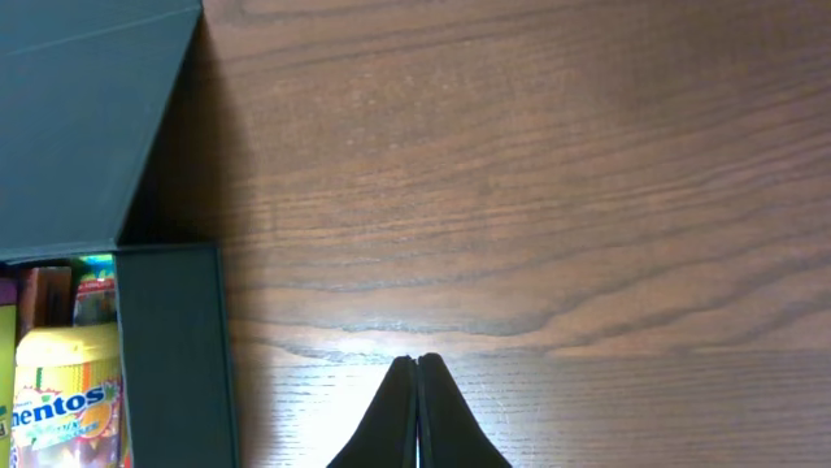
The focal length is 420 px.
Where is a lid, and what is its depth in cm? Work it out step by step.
Pixel: (68, 345)
Edge pixels: (65, 327), (68, 364)
Apparent span = √((68 - 65)² + (364 - 327)²) = 37 px
Real span ≈ 2.2 cm
Depth = focal length × real span / apparent span = 420 × 2.2 / 37 = 25.0 cm
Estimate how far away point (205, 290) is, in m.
0.278
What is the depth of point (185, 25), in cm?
29.0
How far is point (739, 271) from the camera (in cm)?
22.0
